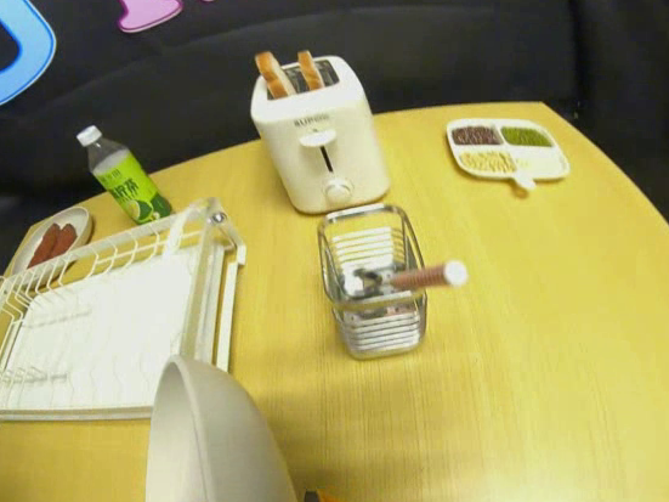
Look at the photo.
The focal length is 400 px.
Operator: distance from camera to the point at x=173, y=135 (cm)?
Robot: Roughly 71.4 cm.
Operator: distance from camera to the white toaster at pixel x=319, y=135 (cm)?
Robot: Roughly 39.5 cm.
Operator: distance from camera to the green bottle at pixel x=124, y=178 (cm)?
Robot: Roughly 47.4 cm.
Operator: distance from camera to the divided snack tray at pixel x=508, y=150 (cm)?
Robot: Roughly 49.3 cm.
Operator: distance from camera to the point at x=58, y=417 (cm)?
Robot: Roughly 34.7 cm.
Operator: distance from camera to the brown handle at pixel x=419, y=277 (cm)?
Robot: Roughly 25.5 cm.
